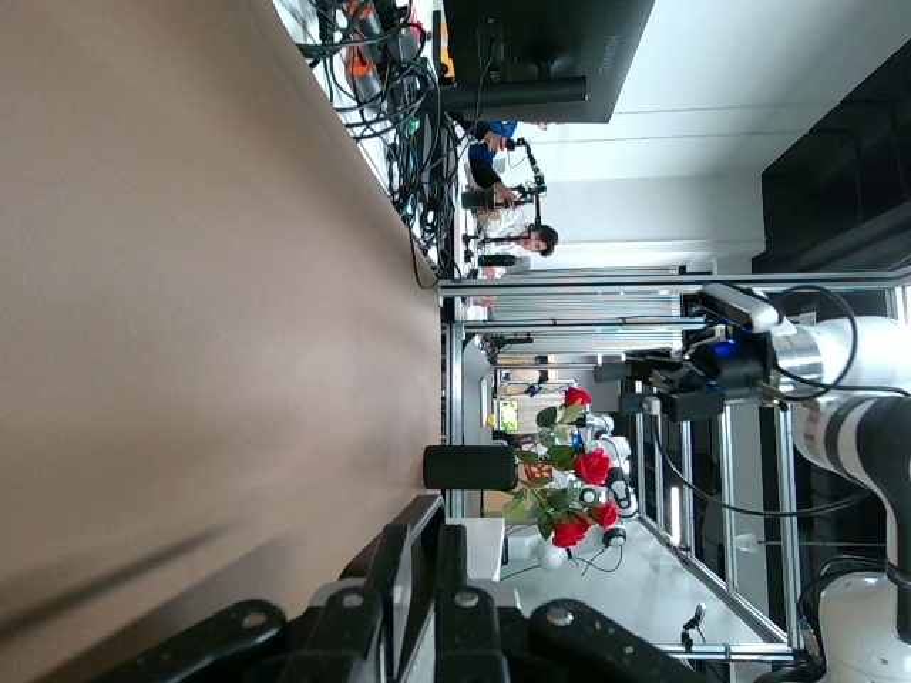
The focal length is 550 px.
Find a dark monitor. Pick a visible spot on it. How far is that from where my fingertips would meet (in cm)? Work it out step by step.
Where the fingertips would meet: at (425, 556), depth ≈ 16.4 cm
Dark monitor: at (520, 46), depth ≈ 89.0 cm
Ahead = object depth − fingertip depth = 89.0 − 16.4 = 72.6 cm
Right of the fingertips ≈ 10.8 cm
Down from the fingertips ≈ -55.3 cm
Distance = √(ahead² + right² + down²) = √(72.6² + 10.8² + (-55.3)²) = 91.9 cm
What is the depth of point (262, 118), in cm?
44.0
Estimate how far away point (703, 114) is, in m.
3.920
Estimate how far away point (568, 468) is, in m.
1.114
